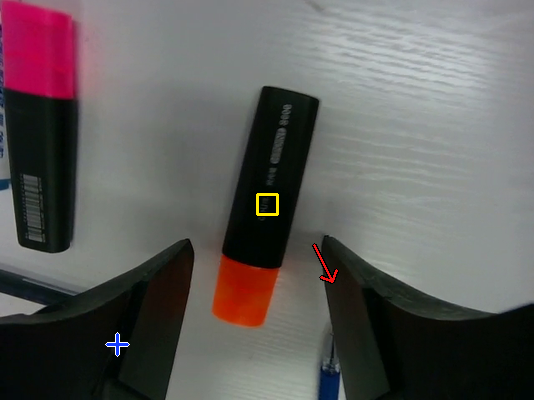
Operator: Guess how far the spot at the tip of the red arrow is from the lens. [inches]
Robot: It's about 5.0 inches away.
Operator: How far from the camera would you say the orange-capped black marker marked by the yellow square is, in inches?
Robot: The camera is 5.4 inches from the orange-capped black marker marked by the yellow square.
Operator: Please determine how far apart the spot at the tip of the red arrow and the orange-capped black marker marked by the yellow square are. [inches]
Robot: 1.6 inches
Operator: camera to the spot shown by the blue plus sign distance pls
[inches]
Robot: Around 3.0 inches.
